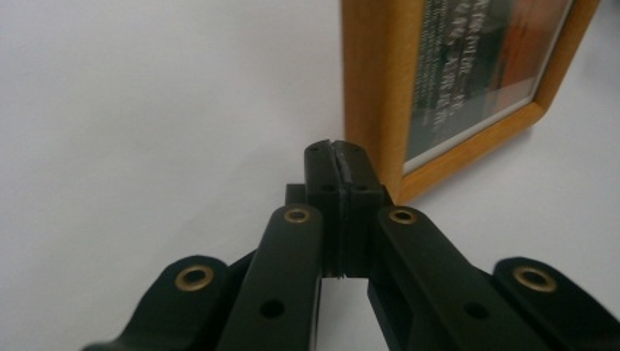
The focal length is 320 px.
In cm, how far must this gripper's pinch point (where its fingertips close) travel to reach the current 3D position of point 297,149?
4.1

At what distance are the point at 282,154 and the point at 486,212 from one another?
0.096m

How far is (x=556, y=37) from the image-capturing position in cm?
13.9

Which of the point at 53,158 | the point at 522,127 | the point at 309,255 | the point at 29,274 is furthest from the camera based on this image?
the point at 522,127

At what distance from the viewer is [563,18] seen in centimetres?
13.4

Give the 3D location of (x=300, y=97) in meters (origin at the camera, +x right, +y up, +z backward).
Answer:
(-0.005, 0.040, -0.162)

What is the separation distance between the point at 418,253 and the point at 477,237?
9.1 centimetres

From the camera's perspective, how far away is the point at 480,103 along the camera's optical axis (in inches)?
5.15

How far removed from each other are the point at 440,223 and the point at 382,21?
0.298 ft

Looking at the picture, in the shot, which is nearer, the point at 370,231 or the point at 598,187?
the point at 370,231

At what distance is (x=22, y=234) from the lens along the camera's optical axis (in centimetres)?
11.1

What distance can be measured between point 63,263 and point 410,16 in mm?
135

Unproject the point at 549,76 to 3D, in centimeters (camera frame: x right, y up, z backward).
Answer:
(11.4, 4.7, -15.0)

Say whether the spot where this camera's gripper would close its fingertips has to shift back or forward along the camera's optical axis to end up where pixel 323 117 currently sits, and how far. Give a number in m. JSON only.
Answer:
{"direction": "forward", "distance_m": 0.051}

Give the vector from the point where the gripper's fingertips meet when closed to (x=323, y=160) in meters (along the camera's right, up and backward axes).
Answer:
(-0.001, 0.000, 0.014)

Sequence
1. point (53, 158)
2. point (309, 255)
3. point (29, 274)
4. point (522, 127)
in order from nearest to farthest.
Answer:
point (309, 255), point (29, 274), point (53, 158), point (522, 127)

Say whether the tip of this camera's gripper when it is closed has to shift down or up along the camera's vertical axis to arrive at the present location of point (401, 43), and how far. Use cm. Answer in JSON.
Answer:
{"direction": "up", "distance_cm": 3.0}

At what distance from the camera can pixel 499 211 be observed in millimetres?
145

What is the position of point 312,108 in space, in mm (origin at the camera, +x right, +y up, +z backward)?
(1, 34, -160)

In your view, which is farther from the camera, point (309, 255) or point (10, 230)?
point (10, 230)

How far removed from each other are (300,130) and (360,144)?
0.187 ft

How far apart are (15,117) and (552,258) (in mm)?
237

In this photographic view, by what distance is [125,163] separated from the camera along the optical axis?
130mm

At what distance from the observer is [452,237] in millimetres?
135

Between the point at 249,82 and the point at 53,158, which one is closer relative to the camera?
the point at 53,158

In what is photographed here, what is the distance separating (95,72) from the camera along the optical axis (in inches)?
5.89

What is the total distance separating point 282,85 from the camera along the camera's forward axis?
0.539ft
